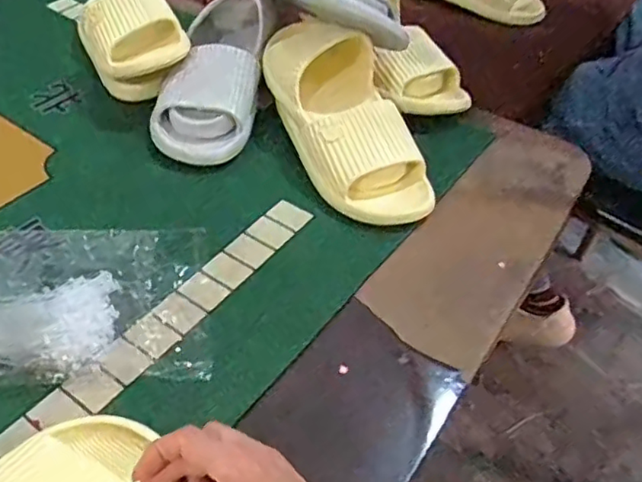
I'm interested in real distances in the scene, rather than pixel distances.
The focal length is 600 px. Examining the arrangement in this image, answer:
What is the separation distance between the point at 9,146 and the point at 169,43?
204mm

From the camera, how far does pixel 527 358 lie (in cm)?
111.7

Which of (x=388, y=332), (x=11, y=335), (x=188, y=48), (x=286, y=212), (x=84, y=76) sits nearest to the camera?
(x=11, y=335)

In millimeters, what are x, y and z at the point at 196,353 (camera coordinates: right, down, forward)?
(-97, 87, 457)

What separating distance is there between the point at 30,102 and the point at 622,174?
736 mm

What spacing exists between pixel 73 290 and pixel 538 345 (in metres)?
0.90

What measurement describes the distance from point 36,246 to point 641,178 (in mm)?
714

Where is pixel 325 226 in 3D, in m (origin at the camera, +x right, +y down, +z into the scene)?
(0.003, -0.013, 0.568)

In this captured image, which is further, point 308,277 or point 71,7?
point 71,7

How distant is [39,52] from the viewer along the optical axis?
2.498 feet

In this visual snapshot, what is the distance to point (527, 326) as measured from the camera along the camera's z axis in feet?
3.67

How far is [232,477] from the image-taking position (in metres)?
0.33

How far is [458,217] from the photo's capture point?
584mm

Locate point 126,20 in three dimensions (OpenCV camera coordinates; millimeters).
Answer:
(-217, -244, 661)

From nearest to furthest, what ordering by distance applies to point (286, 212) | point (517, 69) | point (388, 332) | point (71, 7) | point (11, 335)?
point (11, 335)
point (388, 332)
point (286, 212)
point (71, 7)
point (517, 69)

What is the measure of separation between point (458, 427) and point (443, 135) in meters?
0.53

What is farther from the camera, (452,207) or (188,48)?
(188,48)

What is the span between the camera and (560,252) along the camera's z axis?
1.34 metres

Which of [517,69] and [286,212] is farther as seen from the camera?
[517,69]

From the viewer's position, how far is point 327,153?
587mm

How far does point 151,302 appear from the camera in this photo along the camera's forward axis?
495 millimetres

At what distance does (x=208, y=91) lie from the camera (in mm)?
635

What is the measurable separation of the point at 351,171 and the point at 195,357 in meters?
0.24
